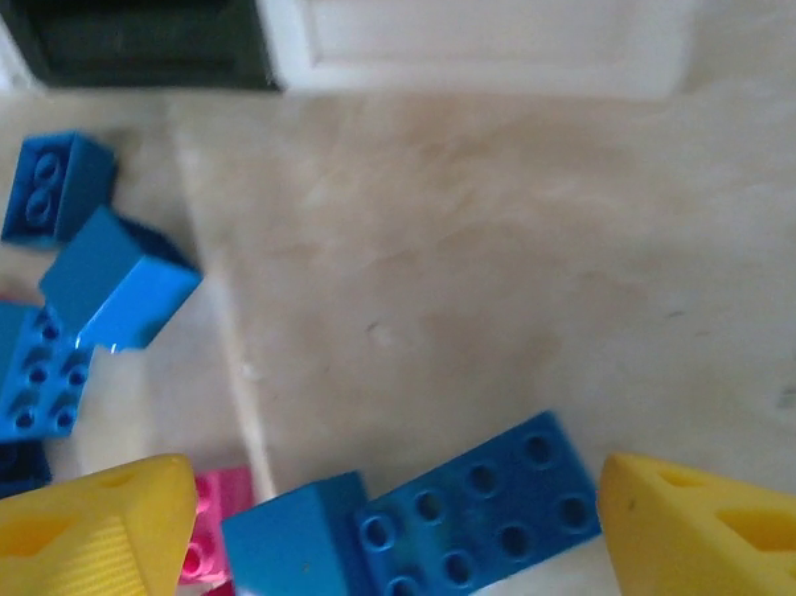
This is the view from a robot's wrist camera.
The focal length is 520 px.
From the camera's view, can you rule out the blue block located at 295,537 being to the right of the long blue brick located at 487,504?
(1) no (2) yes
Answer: 2
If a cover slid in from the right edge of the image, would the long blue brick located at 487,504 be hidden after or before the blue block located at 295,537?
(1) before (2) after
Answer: 1
